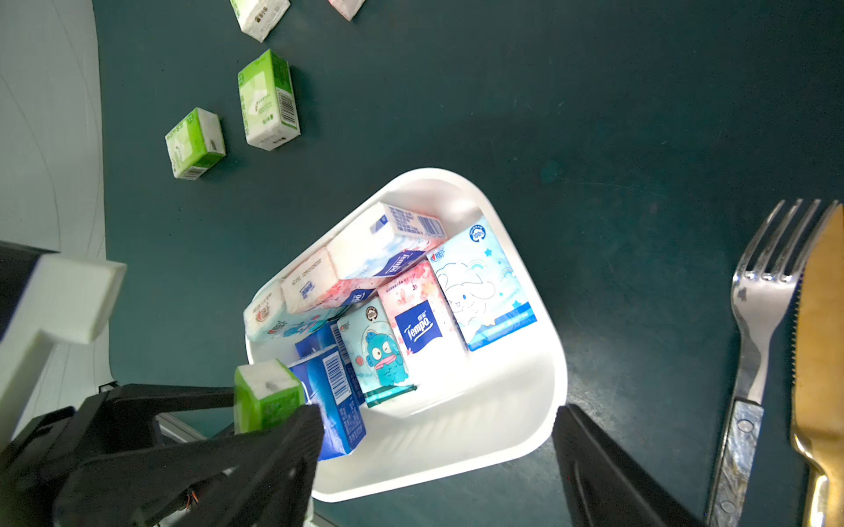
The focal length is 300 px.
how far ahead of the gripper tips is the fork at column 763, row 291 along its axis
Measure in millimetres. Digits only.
79
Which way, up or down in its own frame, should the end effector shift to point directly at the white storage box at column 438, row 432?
down
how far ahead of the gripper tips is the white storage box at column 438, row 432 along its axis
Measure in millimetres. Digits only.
86
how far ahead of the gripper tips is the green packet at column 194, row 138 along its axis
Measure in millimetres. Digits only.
317
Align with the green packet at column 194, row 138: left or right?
left
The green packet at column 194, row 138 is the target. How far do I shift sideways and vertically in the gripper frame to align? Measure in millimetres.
286 left and 51 up
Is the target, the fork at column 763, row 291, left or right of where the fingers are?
right
